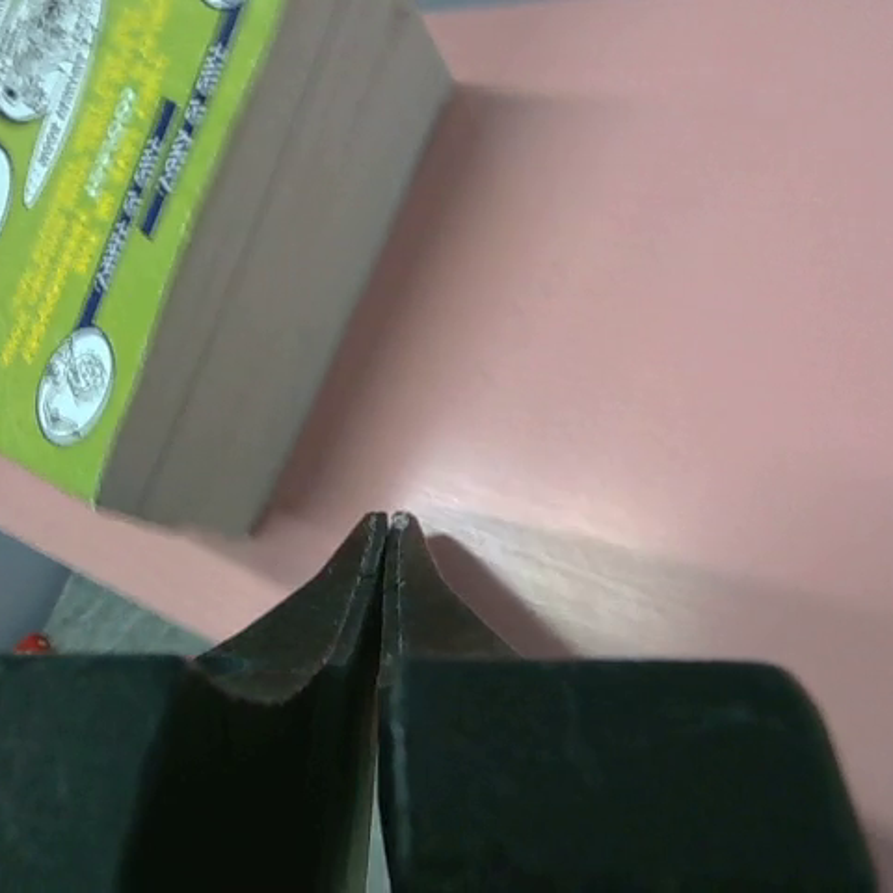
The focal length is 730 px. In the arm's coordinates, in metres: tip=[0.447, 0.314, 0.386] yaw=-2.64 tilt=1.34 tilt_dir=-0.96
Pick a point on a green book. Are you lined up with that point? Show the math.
Green book: at (25, 166)
Where the gripper would land if lowered vertically: (399, 539)
Offset right in the picture ~ -0.066 m
Offset up in the picture ~ 0.081 m
Picture right, in the arm's axes = (cos(yaw), sin(yaw)) = (cos(-2.64), sin(-2.64)) = (-0.877, -0.481)
Picture up, in the arm's axes = (-sin(yaw), cos(yaw)) = (0.481, -0.877)
Move = offset right * picture right + offset up * picture up = -0.066 * (-0.877, -0.481) + 0.081 * (0.481, -0.877) = (0.097, -0.039) m
Target = tip + move = (0.447, 0.314) + (0.097, -0.039) = (0.544, 0.275) m
Length of the move = sqrt(0.097**2 + (-0.039)**2) = 0.105 m
Lined up (within 0.02 m)? 0.105 >= 0.02, so no
